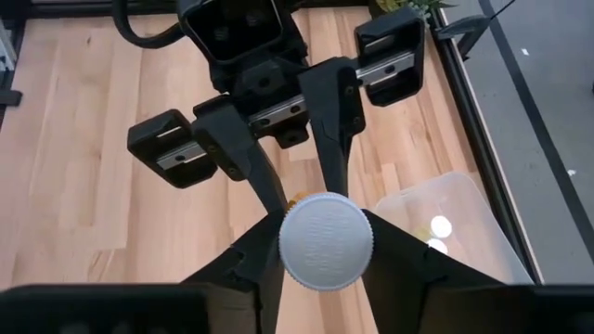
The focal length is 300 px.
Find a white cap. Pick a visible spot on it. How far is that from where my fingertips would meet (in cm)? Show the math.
Where the fingertips would meet: pixel (325, 220), depth ≈ 10.9 cm
White cap: pixel (327, 236), depth ≈ 8.2 cm
Forward = object depth − fingertip depth = 8.2 − 10.9 = -2.7 cm
Right of the fingertips ≈ -0.2 cm
Down from the fingertips ≈ 0.0 cm
Total distance = √(forward² + right² + down²) = √((-2.7)² + (-0.2)² + 0.0²) = 2.7 cm
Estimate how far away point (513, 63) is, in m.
1.69
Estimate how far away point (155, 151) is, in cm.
17.9
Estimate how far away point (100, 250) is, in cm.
39.5
